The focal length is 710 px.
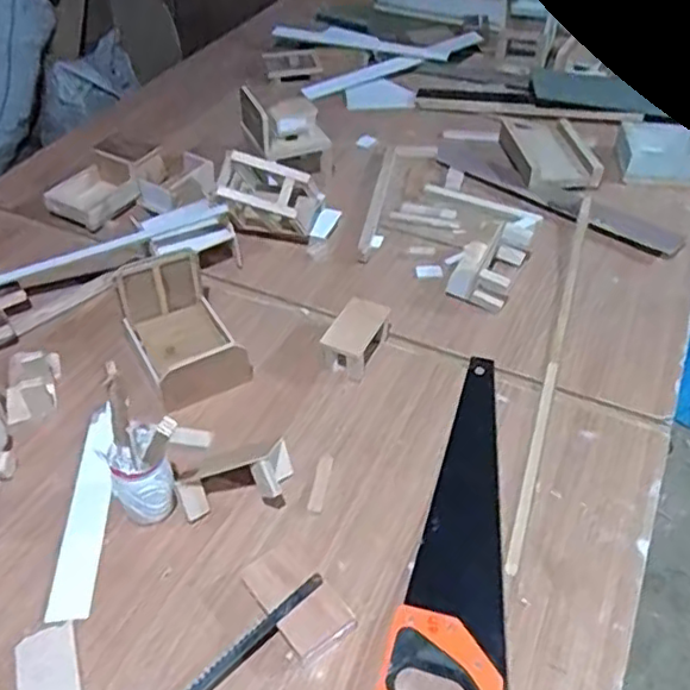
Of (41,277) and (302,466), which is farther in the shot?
(41,277)

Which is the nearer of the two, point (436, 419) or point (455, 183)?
point (436, 419)

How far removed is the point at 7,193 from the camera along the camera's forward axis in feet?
4.042

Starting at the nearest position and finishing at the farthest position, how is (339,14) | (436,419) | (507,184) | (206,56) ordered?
(436,419) → (507,184) → (206,56) → (339,14)

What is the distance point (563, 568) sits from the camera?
2.503 ft

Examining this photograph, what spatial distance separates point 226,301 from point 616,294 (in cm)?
58.9

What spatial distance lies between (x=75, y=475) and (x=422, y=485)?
40.9 cm

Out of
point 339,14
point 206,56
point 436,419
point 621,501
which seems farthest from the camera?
point 339,14

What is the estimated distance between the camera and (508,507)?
81.1cm

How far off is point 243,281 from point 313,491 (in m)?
0.409

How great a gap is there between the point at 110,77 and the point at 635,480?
2.494 metres

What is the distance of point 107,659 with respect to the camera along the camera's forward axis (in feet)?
2.276

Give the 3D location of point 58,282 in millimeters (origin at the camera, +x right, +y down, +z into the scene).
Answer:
(-426, -93, 1061)

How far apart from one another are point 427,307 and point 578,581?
17.70 inches

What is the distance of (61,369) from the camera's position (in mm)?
958

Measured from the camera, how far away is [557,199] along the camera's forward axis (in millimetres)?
1230

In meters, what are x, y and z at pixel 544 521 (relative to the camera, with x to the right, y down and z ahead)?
(0.224, 0.198, 0.799)

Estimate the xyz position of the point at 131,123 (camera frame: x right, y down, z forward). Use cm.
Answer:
(-43.1, -44.8, 143.8)

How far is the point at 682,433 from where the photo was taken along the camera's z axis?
5.850ft

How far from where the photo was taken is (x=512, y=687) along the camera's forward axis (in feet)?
2.212

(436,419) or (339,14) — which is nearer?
(436,419)

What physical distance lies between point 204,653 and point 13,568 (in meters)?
0.233

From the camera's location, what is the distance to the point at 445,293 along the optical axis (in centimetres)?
107.4
